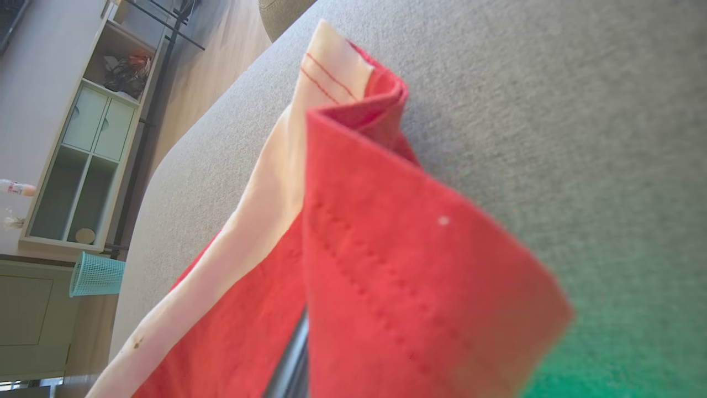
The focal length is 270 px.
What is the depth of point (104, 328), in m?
1.644
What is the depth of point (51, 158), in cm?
143.1
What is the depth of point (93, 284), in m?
1.406
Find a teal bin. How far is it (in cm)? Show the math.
Position in the image: (96, 273)
Endpoints: (93, 295), (101, 256)
Apparent span = √((101 - 93)² + (295 - 256)²) = 40 px
Physical span ≈ 21.5 cm
Depth = focal length · physical span / apparent span = 270 · 21.5 / 40 = 145.1 cm
